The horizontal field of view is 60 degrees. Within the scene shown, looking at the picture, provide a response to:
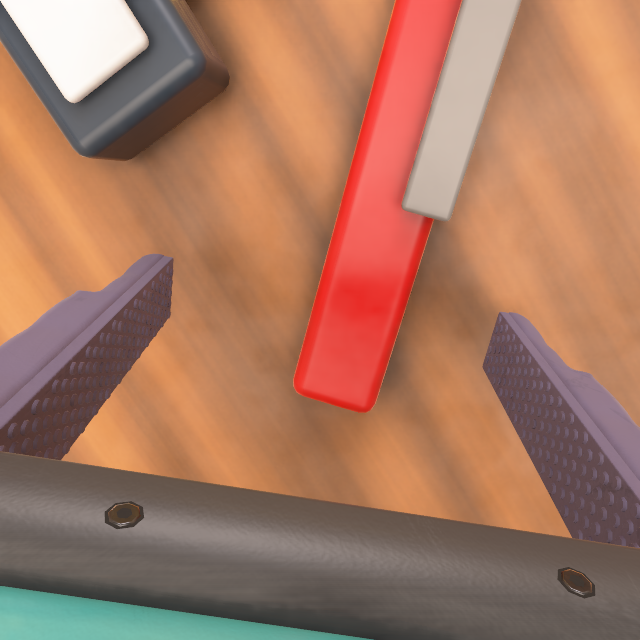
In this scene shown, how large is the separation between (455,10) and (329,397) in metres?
0.148

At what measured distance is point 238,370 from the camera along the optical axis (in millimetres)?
254

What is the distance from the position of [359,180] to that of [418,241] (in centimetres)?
3.2

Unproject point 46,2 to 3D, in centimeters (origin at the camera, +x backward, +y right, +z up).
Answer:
(-18.1, -9.0, 10.4)

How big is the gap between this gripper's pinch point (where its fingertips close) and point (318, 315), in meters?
0.012

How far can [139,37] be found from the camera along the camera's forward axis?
7.11 inches

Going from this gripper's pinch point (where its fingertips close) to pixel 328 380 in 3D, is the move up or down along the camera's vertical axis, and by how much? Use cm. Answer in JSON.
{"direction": "down", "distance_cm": 2.7}

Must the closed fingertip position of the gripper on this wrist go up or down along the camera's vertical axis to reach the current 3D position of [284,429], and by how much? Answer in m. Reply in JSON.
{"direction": "down", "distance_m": 0.054}

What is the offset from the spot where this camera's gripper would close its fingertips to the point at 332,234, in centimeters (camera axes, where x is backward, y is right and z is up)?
(-0.7, 0.0, 3.1)

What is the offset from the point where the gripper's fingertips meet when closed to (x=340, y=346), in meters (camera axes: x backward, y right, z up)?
(-0.012, 0.003, -0.013)

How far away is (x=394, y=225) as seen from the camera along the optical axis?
206mm

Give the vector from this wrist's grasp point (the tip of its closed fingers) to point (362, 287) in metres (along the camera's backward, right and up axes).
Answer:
(-0.005, 0.012, 0.010)

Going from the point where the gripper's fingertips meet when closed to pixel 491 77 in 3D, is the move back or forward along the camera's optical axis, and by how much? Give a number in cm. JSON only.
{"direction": "back", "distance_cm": 2.9}

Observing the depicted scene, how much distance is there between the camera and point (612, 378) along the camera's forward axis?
0.768 feet

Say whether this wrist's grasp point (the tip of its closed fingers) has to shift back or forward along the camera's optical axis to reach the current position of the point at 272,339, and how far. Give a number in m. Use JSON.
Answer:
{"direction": "forward", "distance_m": 0.040}

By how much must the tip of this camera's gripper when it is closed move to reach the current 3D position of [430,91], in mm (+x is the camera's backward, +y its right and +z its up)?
(14, 34, 78)

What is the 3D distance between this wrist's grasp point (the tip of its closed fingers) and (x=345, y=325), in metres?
0.012

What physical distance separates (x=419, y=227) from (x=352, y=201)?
0.027m

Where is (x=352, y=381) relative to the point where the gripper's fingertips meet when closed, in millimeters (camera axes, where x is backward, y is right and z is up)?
(-15, 8, -27)

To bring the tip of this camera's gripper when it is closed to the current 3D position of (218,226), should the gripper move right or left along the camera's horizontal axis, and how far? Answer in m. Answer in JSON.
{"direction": "left", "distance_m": 0.049}
